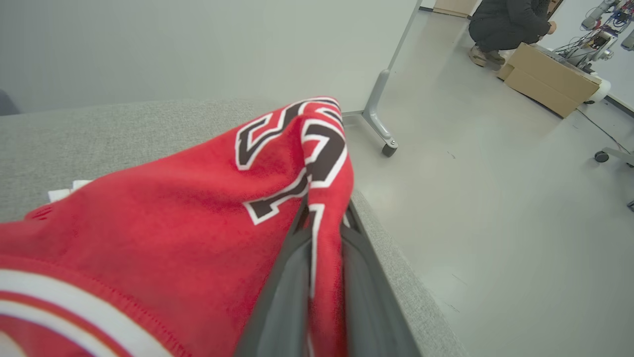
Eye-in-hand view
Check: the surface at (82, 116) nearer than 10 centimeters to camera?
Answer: No.
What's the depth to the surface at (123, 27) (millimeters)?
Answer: 428 millimeters.
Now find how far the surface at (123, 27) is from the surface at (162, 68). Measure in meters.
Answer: 0.096 meters.
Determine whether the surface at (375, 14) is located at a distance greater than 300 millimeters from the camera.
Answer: Yes.
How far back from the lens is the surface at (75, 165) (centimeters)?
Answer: 19.8 centimeters.
